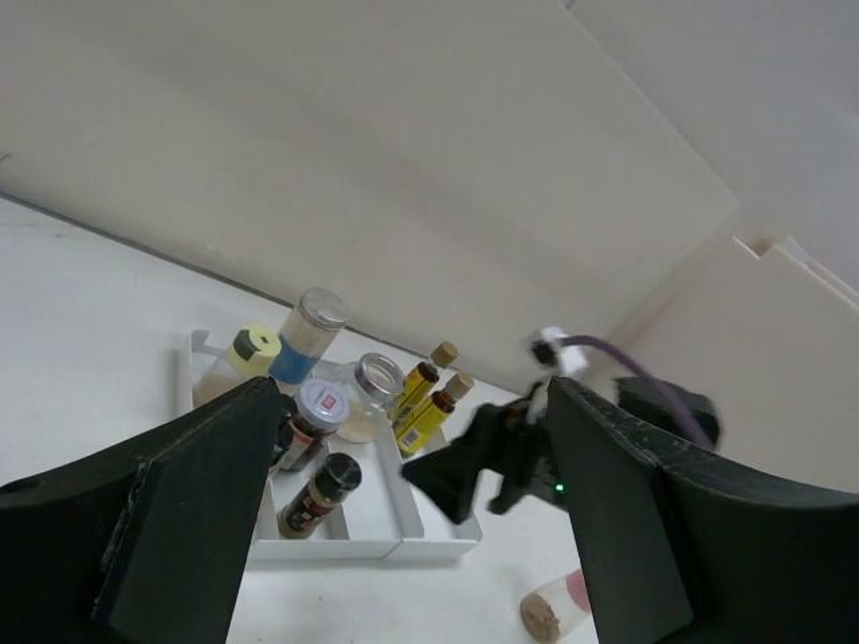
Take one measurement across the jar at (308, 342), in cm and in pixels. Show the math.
Actual size ~ 5.5 cm
Edge pixels: (283, 324), (322, 353)
Apparent size = sqrt((322 - 283)**2 + (353 - 324)**2) = 49 px
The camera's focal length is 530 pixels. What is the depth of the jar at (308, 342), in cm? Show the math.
Distance = focal length * actual size / apparent size = 530 * 5.5 / 49 = 59.5 cm
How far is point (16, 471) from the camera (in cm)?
42.3
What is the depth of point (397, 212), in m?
0.79
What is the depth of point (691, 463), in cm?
8.4
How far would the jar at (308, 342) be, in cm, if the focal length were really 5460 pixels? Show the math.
Distance = focal length * actual size / apparent size = 5460 * 5.5 / 49 = 612.9 cm
